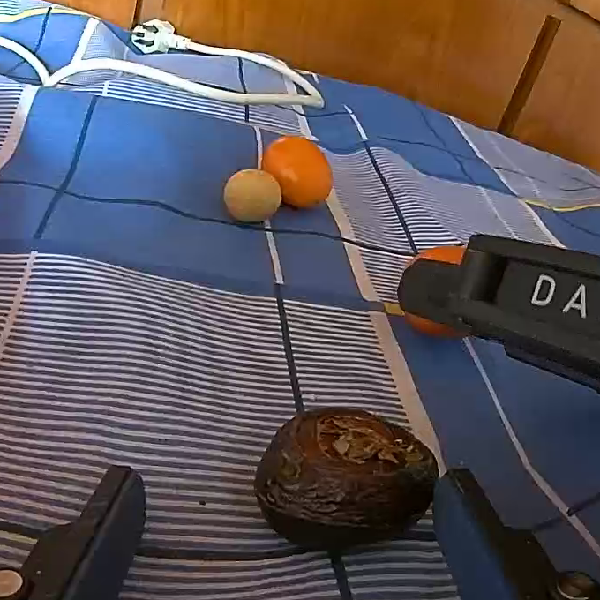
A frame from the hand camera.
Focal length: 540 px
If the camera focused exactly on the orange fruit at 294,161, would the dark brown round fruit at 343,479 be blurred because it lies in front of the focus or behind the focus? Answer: in front of the focus
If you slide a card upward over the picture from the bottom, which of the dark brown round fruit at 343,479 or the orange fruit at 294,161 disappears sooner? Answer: the dark brown round fruit
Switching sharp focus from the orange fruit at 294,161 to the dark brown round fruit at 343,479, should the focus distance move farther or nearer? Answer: nearer
